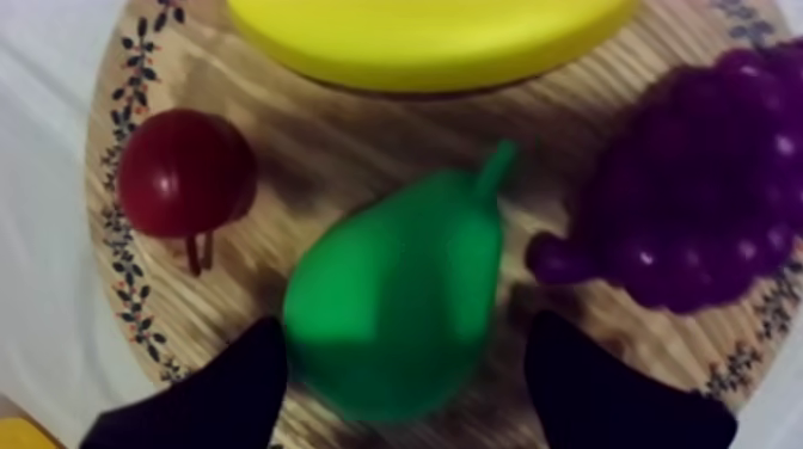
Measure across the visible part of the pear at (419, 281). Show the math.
Real size ≈ 6.0 cm
Endpoints: (296, 265), (496, 291)
Size in pixels = sqrt((496 - 296)^2 + (291 - 265)^2) = 202 px
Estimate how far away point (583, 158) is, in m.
0.157
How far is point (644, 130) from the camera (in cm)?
11.8
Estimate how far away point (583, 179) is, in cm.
15.9
